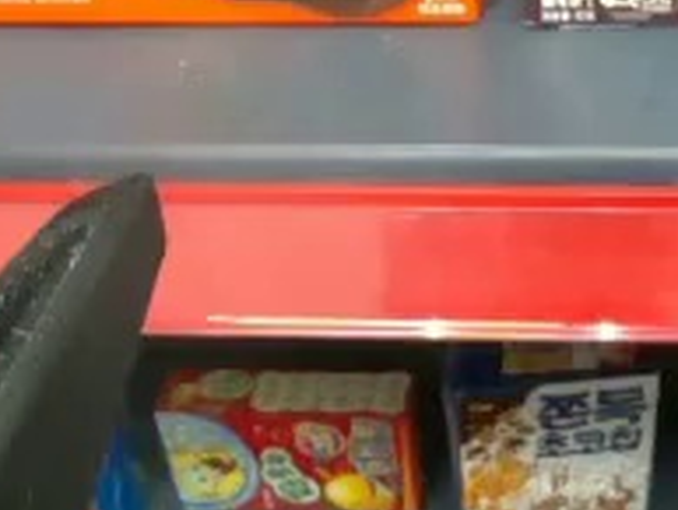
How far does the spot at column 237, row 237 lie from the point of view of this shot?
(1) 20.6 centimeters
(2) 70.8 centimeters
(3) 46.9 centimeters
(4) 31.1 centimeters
4

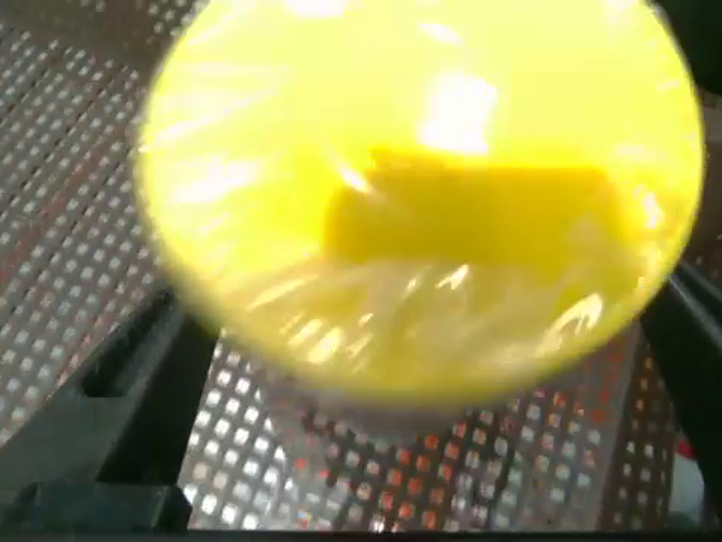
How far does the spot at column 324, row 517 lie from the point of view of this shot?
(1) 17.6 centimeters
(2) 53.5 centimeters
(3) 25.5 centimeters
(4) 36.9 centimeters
3

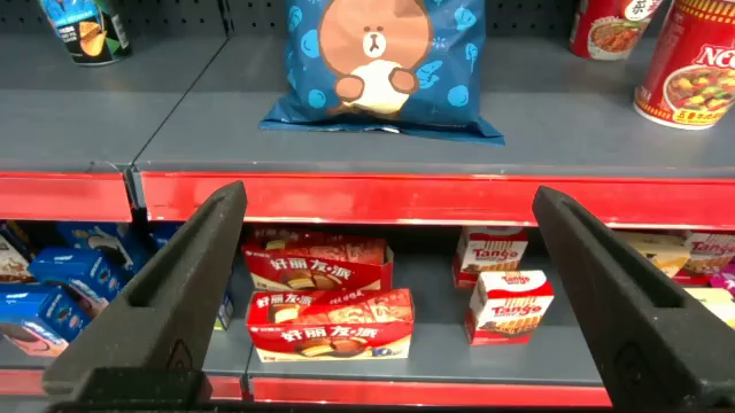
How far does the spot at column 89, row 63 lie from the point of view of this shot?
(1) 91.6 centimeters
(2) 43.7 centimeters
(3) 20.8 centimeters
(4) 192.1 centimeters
2

